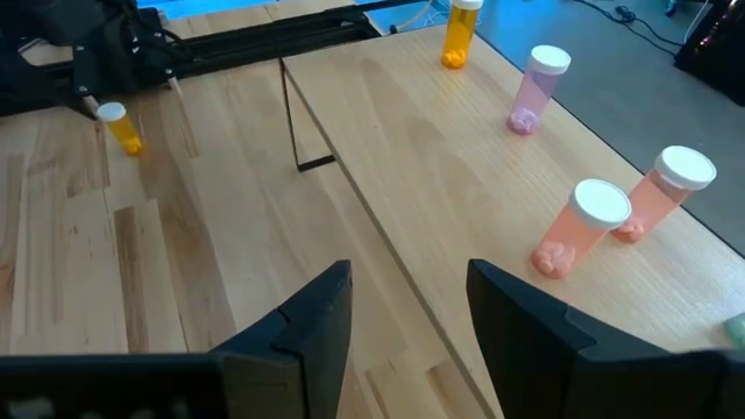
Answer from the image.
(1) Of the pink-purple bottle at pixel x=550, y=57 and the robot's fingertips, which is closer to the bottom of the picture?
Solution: The robot's fingertips are closer to the bottom edge than the pink-purple bottle at pixel x=550, y=57.
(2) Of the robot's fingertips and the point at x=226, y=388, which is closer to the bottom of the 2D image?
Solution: The point at x=226, y=388 is nearer the bottom of the 2D image than the robot's fingertips.
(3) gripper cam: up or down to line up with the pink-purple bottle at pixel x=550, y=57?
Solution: To point right at the pink-purple bottle at pixel x=550, y=57, the image-frame shift for the gripper is up.
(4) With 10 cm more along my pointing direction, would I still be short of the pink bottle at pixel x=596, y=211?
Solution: No.
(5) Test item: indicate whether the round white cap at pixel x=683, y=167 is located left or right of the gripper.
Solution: For alignment with the round white cap at pixel x=683, y=167, the direction of travel is right.
